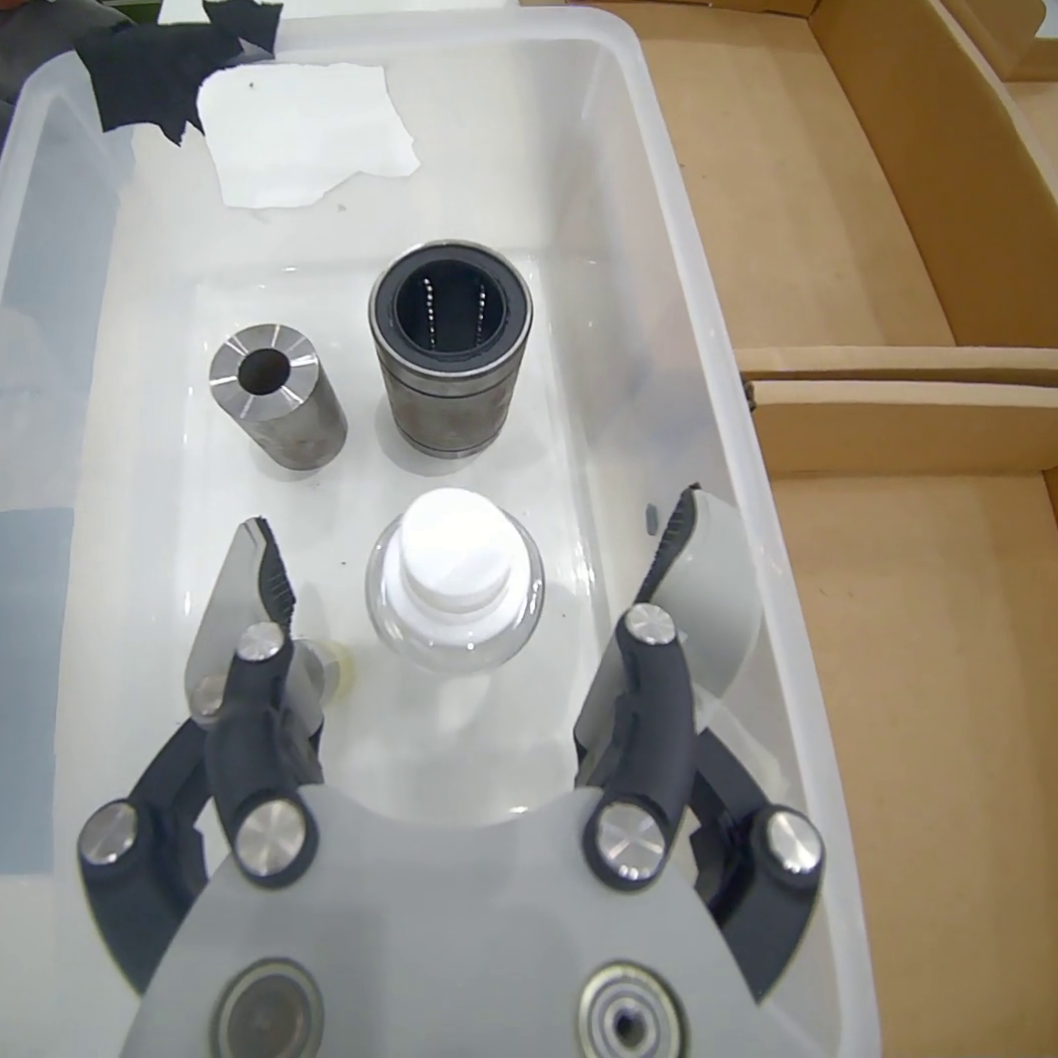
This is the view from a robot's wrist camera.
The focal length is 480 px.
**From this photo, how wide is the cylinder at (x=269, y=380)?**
About 1.4 in, judging by the image.

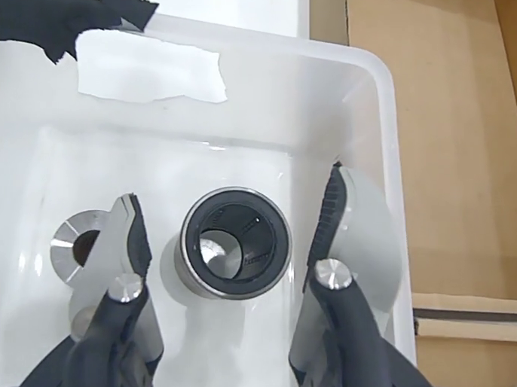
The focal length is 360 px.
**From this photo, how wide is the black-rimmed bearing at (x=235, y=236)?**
About 2.0 in, judging by the image.

